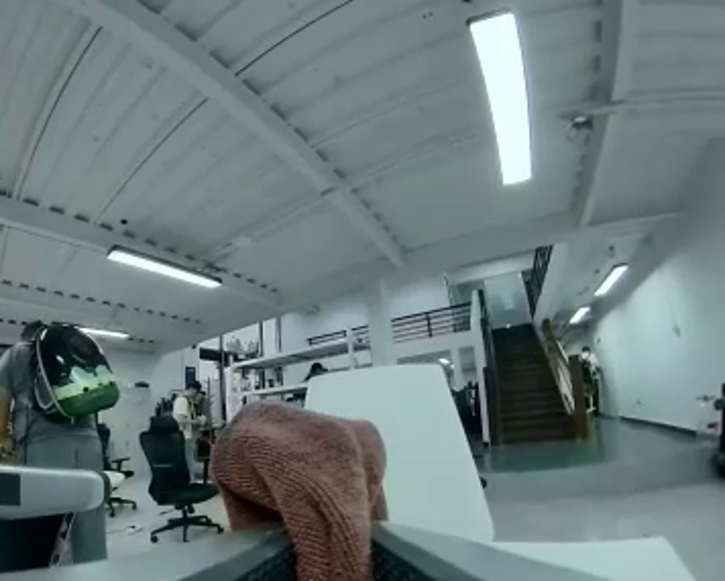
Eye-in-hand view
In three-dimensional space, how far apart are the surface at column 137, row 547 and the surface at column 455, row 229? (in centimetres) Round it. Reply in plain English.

The surface at column 455, row 229 lies at a distance from the surface at column 137, row 547 of about 445 centimetres.

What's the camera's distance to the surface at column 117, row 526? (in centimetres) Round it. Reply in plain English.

The surface at column 117, row 526 is at a depth of 196 centimetres.

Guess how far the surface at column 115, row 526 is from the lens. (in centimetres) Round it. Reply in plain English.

In camera coordinates, the surface at column 115, row 526 has a depth of 194 centimetres.

